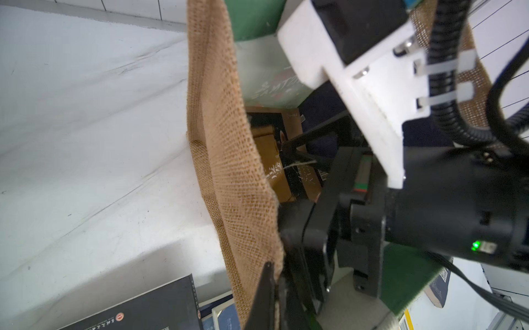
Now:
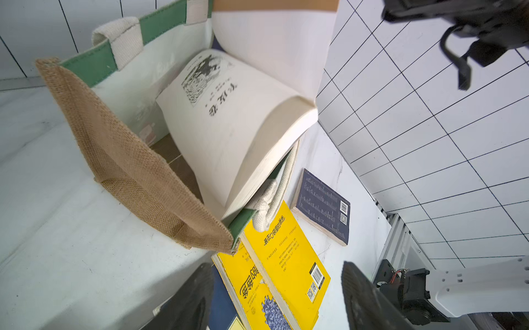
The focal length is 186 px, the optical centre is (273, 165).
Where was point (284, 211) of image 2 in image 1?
hidden
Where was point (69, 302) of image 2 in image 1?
[179, 236]
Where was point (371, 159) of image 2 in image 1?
hidden
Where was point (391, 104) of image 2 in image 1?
out of view
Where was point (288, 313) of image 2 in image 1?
out of view
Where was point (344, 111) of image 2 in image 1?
hidden
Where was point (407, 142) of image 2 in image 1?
out of view
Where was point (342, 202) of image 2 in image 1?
hidden
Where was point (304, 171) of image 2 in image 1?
hidden
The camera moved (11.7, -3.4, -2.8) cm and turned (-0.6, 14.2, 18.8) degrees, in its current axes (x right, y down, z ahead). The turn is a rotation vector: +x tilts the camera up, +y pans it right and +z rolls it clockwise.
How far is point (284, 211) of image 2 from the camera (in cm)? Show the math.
Same point in image 1: hidden, so can't triangulate
Depth by eye: about 43.0 cm
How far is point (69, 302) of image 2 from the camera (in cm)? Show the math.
Same point in image 1: (179, 236)
Lens distortion: small, but non-square pixels can throw off triangulation
Depth by eye: about 23.8 cm
